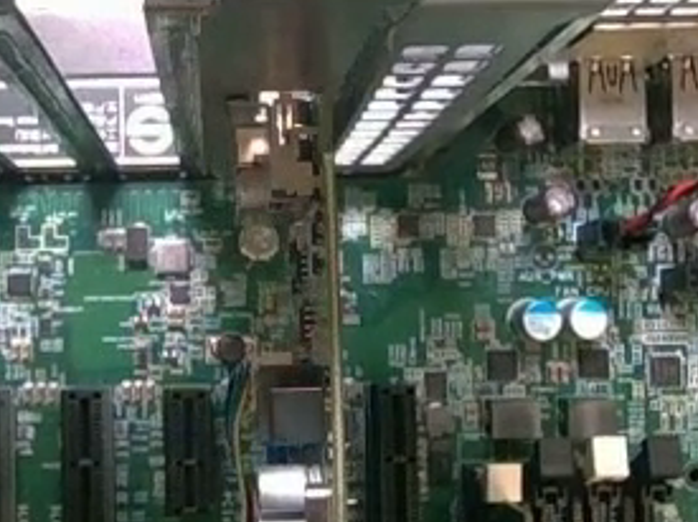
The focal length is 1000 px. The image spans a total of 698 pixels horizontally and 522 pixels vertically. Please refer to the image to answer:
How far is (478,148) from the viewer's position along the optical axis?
0.21m

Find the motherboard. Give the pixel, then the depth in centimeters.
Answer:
(49, 307), 20.1 centimeters

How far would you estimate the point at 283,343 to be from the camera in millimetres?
207

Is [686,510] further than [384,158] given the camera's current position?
Yes

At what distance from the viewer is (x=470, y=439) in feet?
0.69

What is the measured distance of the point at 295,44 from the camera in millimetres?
117

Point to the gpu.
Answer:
(300, 462)

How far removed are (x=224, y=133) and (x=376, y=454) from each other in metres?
0.08

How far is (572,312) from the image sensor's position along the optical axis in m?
0.21

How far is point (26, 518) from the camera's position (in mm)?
197

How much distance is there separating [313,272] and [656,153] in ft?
0.25

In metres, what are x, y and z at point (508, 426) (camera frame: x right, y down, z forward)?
(0.032, 0.034, 0.209)

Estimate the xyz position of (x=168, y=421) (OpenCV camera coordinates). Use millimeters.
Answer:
(-36, 32, 196)

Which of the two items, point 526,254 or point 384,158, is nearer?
point 384,158

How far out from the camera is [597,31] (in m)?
0.19

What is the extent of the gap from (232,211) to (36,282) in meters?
0.04

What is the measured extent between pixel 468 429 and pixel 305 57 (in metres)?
0.11

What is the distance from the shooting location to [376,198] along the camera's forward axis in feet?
0.69

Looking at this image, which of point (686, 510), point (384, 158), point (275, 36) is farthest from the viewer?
point (686, 510)
